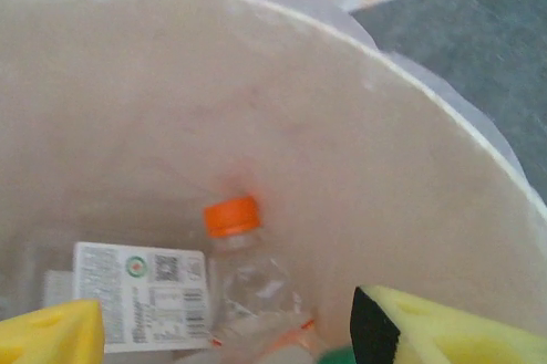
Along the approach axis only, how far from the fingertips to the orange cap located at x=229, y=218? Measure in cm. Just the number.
12.1
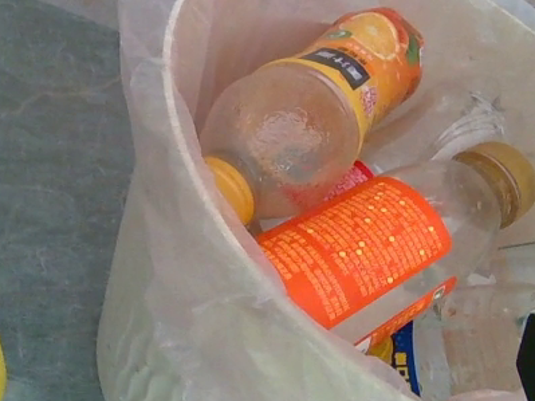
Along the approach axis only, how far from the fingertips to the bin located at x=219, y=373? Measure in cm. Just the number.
4.4
